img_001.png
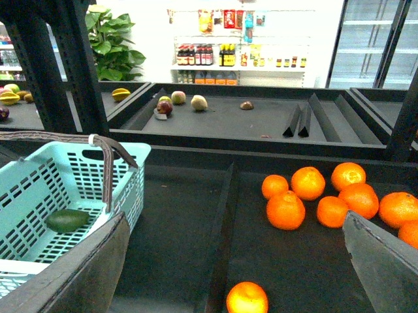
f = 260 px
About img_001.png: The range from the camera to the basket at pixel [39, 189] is 632 millimetres.
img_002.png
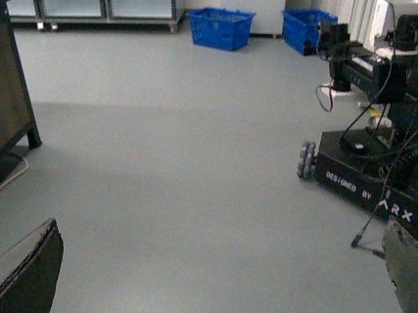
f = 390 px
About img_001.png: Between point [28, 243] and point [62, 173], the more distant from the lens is point [62, 173].
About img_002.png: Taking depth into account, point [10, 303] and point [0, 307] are 3 millimetres apart.
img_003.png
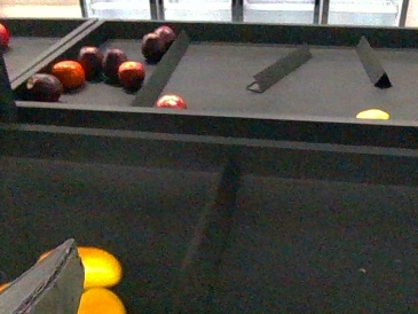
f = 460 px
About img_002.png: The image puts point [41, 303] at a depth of 89 millimetres.
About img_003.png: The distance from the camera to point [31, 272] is 87 millimetres.
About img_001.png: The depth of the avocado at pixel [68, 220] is 636 millimetres.
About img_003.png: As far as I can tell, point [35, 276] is 85 millimetres from the camera.
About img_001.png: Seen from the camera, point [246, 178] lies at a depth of 850 millimetres.
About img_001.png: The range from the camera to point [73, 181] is 724 millimetres.
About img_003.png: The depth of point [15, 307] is 77 millimetres.
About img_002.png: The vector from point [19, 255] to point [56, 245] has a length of 14 millimetres.
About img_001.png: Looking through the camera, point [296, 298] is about 500 millimetres away.
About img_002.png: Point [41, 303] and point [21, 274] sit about 14 millimetres from each other.
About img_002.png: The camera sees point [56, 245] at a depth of 94 millimetres.
